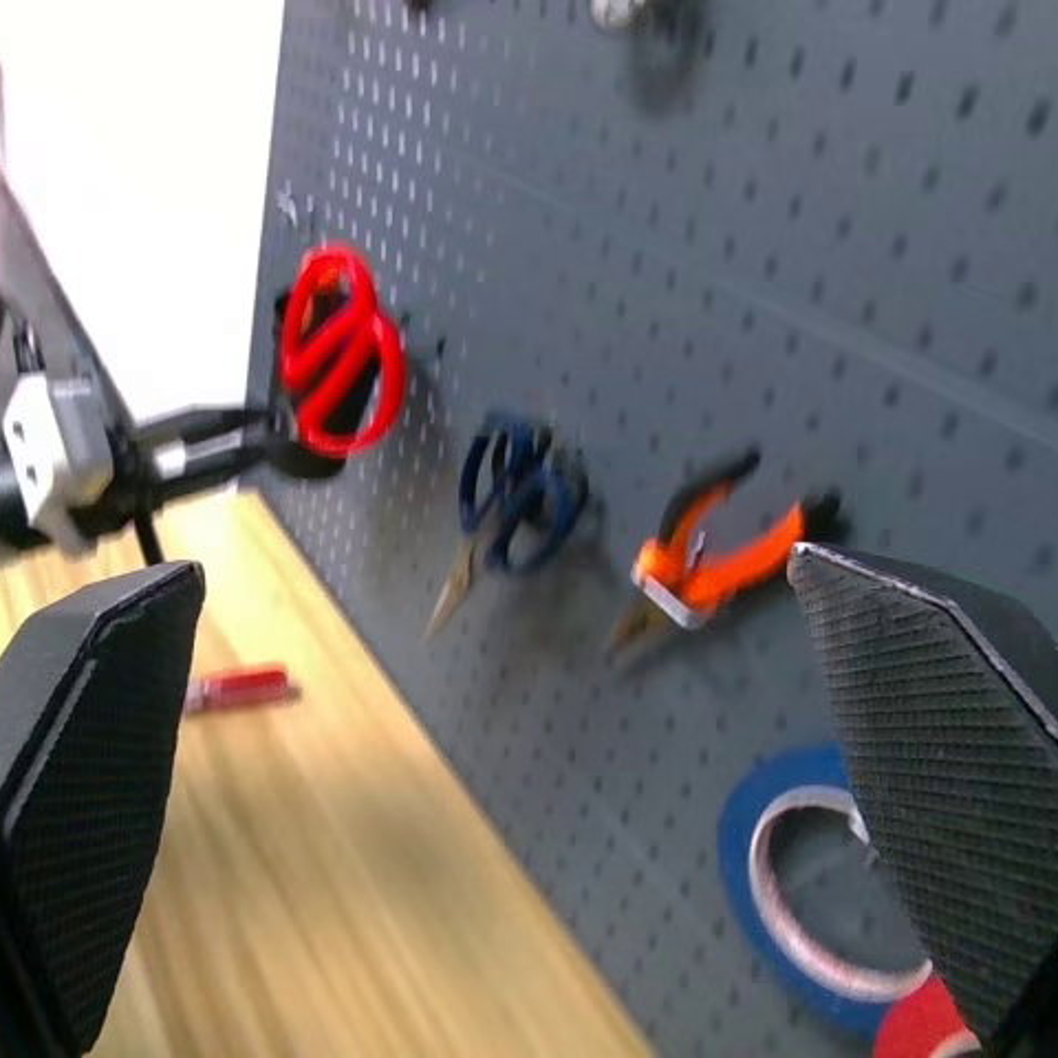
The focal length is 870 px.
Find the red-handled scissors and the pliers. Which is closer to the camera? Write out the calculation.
Red-handled scissors: at (325, 364), depth ≈ 51.8 cm
Pliers: at (686, 585), depth ≈ 37.4 cm
Depths: 37.4 < 51.8
Answer: pliers
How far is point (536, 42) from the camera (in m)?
0.455
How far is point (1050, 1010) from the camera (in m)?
0.067
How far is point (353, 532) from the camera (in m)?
0.755
